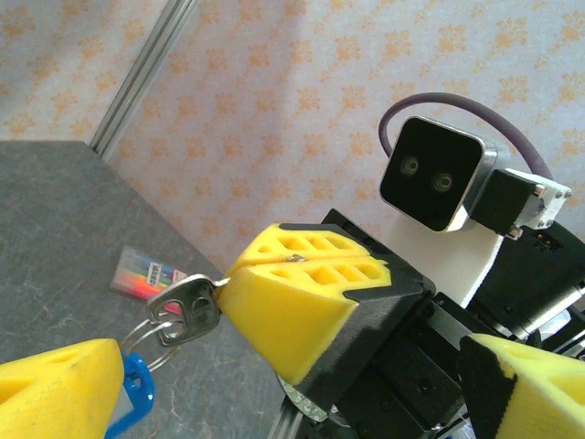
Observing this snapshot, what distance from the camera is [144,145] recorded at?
2.845 ft

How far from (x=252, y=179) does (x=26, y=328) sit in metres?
0.50

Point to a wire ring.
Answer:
[144, 337]

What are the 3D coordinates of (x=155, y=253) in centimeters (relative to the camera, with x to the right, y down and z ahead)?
(-26.2, 6.6, 71.0)

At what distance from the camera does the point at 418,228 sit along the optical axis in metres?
0.18

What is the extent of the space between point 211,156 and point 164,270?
29.7 centimetres

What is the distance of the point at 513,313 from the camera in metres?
0.20

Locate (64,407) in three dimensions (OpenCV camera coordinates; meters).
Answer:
(-0.044, 0.037, 0.070)

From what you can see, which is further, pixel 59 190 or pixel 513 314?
pixel 59 190

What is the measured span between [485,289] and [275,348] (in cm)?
15.0

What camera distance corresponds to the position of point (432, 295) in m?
0.15

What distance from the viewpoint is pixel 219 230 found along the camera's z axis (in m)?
0.86

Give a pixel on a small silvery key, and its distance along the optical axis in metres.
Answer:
(187, 306), 0.106 metres

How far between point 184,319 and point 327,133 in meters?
0.68

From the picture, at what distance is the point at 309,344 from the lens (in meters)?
0.11

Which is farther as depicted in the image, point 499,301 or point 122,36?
point 122,36

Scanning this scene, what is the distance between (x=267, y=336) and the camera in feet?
0.36

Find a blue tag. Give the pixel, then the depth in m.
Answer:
[135,396], 0.101 m

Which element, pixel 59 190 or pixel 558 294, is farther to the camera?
pixel 59 190

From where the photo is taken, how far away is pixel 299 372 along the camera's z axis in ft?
0.37
